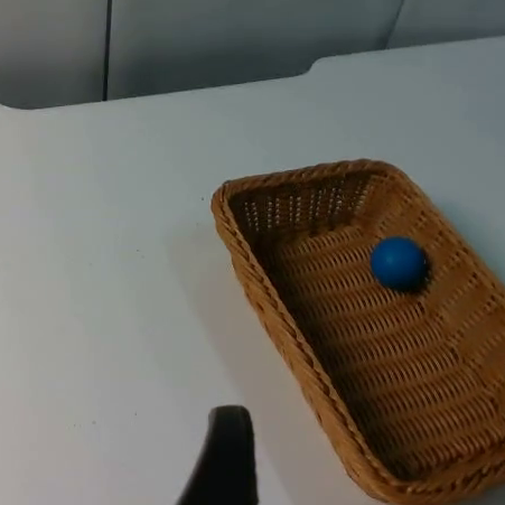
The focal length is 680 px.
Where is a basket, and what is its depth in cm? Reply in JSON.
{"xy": [287, 334], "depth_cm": 49.2}
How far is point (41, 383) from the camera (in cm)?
50.5
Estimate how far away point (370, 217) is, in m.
0.65
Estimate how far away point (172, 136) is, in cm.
72.2
